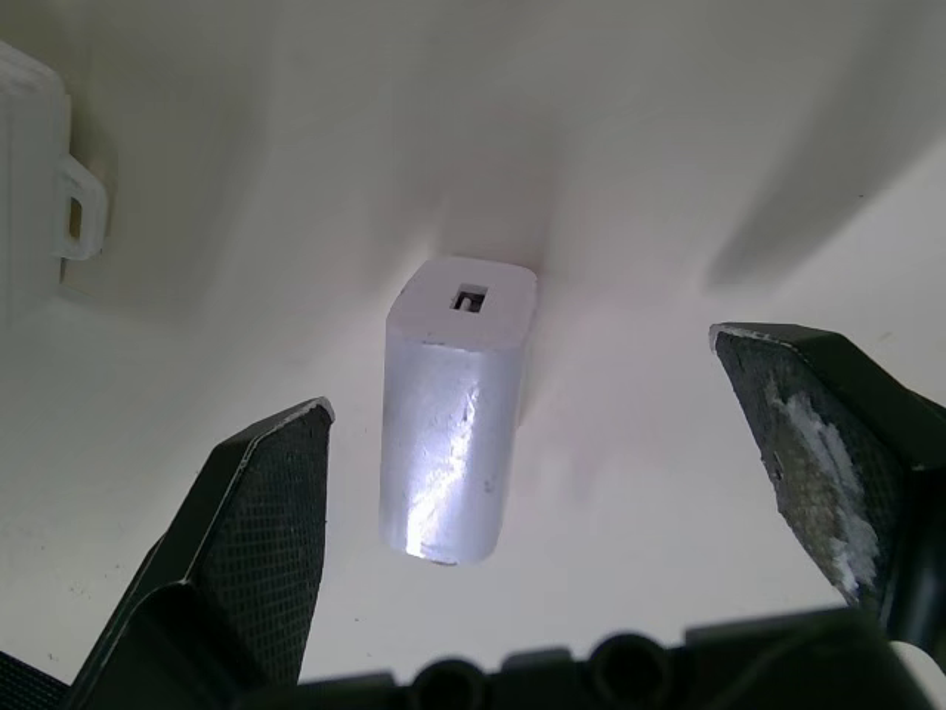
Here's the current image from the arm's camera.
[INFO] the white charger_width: 2.3 cm
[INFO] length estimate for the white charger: 5.7 cm
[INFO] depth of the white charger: 9.5 cm
